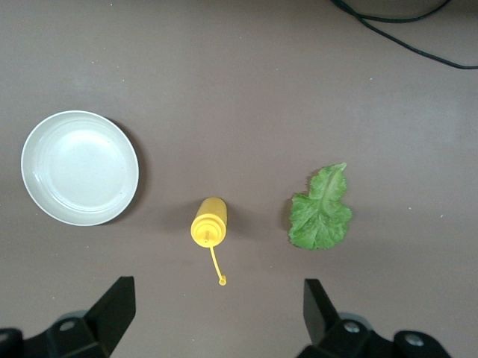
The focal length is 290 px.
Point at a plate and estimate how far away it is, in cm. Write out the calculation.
Location: (80, 169)
Endpoints: (37, 125), (122, 210)
Span in the image = √((122 − 37)² + (210 − 125)²) = 120 px
True span ≈ 20.0 cm
Distance = focal length × true span ÷ span in the image = 290 × 20.0 ÷ 120 = 48.3 cm
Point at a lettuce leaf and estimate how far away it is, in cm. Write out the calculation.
Location: (319, 216)
Endpoints: (315, 176), (323, 248)
Span in the image = √((323 − 315)² + (248 − 176)²) = 72 px
True span ≈ 13.7 cm
Distance = focal length × true span ÷ span in the image = 290 × 13.7 ÷ 72 = 55.2 cm
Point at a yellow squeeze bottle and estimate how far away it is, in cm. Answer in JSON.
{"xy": [208, 227], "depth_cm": 38.0}
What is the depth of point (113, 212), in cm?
50.9
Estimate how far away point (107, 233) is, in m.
0.533
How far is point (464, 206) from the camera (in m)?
0.541
